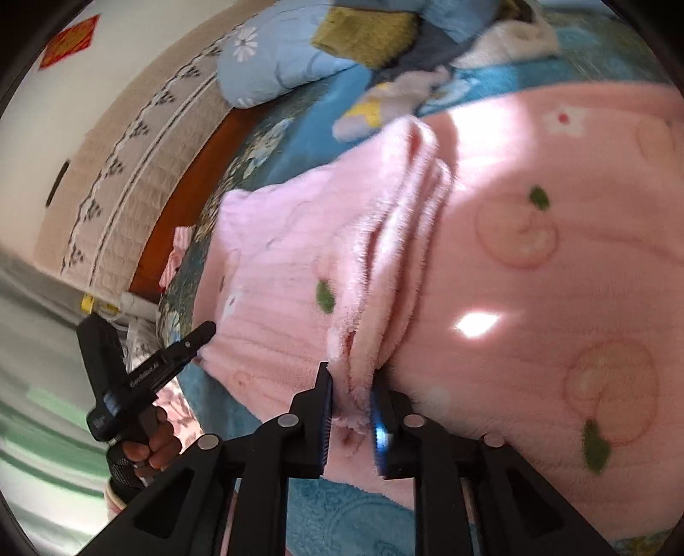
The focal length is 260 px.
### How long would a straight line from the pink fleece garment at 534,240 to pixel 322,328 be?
4.6 inches

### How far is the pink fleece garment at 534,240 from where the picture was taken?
3.7 inches

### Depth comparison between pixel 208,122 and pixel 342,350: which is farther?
Pixel 208,122

